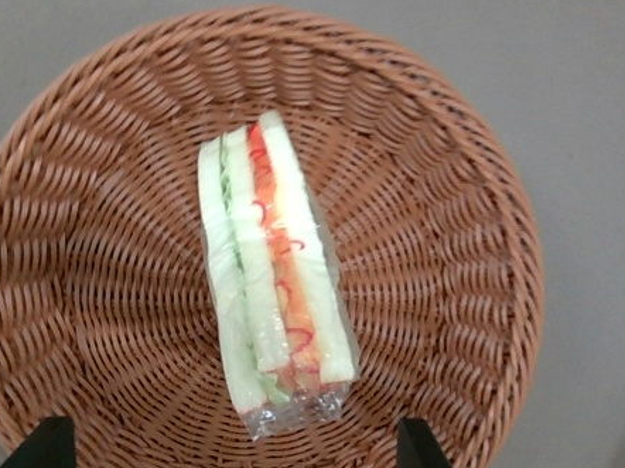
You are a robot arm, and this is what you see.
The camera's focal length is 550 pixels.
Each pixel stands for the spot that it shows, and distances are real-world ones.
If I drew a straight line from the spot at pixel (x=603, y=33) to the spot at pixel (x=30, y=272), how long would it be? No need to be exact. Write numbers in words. Thirty-five centimetres.
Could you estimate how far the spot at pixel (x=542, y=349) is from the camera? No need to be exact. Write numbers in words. Thirty-four centimetres.
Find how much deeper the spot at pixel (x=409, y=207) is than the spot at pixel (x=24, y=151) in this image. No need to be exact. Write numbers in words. Six centimetres.
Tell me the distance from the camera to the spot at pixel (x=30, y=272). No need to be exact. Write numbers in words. Twenty-nine centimetres.
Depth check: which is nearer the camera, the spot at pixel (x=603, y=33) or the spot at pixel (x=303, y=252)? The spot at pixel (x=303, y=252).
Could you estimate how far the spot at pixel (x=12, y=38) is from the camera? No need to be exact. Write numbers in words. Thirty-one centimetres.
